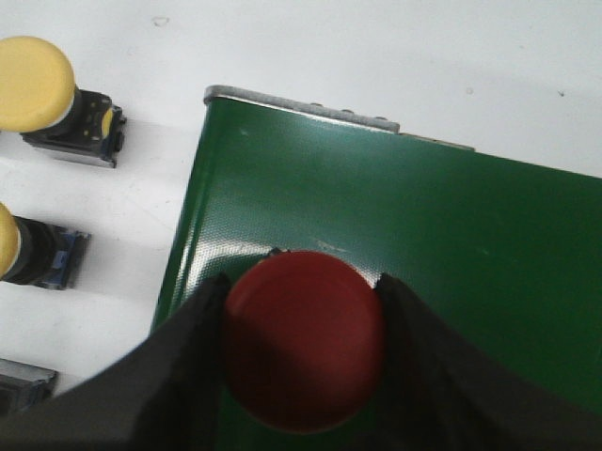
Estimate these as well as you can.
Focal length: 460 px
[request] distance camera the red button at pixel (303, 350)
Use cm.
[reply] approximately 10.5 cm
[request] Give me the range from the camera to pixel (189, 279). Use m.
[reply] approximately 0.175 m
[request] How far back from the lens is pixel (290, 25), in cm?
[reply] approximately 26.9 cm
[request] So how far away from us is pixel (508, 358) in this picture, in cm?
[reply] approximately 17.8 cm
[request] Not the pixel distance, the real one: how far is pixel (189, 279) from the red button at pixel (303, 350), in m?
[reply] approximately 0.082 m
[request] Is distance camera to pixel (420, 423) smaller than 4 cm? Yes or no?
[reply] no
